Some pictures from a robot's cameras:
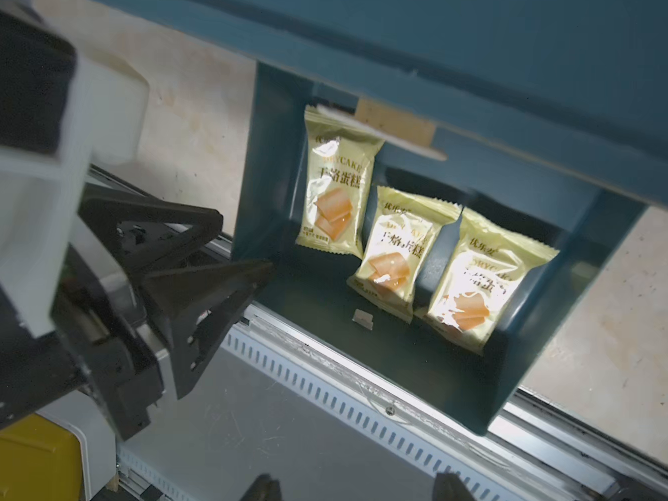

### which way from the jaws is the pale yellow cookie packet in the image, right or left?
right

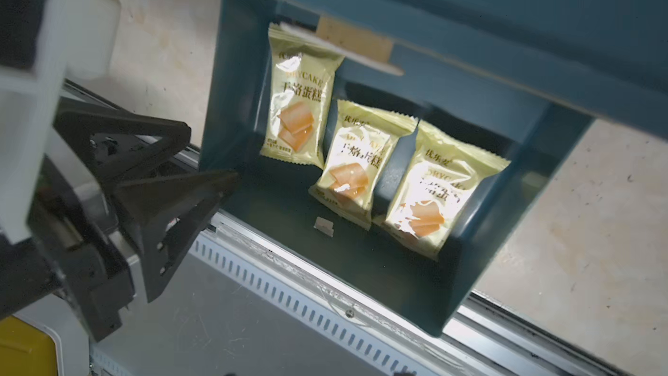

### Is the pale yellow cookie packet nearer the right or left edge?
right

